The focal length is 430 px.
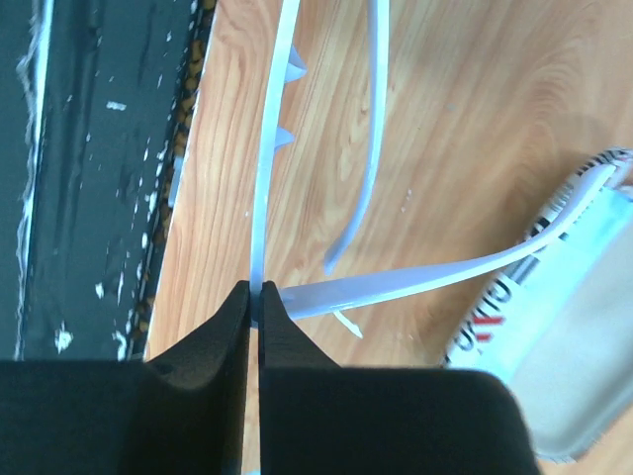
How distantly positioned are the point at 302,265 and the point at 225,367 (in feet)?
0.547

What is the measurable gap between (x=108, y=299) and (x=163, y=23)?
0.501 feet

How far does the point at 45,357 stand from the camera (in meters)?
0.247

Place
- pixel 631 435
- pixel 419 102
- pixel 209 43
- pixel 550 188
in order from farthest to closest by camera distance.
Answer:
pixel 631 435 → pixel 550 188 → pixel 419 102 → pixel 209 43

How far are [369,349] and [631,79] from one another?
0.194 metres

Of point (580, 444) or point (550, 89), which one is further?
point (580, 444)

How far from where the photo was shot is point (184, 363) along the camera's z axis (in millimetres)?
75

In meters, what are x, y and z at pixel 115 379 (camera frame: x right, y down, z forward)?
(-0.016, 0.011, 0.032)

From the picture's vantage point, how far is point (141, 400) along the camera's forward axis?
0.034 m

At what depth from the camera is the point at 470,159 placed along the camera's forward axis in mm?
227

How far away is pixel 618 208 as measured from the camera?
8.89 inches

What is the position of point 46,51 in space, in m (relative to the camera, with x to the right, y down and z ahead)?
(-0.125, -0.086, 0.184)

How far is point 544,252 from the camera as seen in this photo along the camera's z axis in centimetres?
19.5

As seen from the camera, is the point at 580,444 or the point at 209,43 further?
the point at 580,444

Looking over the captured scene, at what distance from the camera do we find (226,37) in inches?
7.61

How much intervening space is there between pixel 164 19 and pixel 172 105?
0.125 ft

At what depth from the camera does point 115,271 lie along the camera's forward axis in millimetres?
231

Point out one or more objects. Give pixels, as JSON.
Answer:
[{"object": "pale strip", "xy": [411, 282]}]
